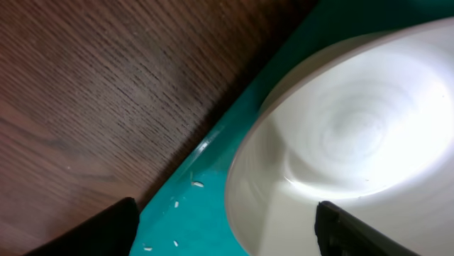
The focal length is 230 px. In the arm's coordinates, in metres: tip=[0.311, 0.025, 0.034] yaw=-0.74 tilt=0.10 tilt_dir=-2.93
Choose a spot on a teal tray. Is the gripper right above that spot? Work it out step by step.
Teal tray: at (191, 224)
Where the gripper would land: (225, 205)
Gap right in the picture ≈ -0.026 m
Gap up in the picture ≈ -0.065 m
Picture right, in the arm's axes = (cos(yaw), sin(yaw)) = (cos(-0.74), sin(-0.74)) = (0.738, -0.674)
Picture up, in the arm's axes = (-sin(yaw), cos(yaw)) = (0.674, 0.738)
Move = gap right · picture right + gap up · picture up = -0.026 · (0.738, -0.674) + (-0.065) · (0.674, 0.738) = (-0.063, -0.030) m
Target = tip + move = (0.311, 0.025) + (-0.063, -0.030) = (0.248, -0.005) m
Length of the move = √((-0.063)² + (-0.030)²) = 0.070 m
Lined up (within 0.02 m)? 0.070 ≥ 0.02, so no
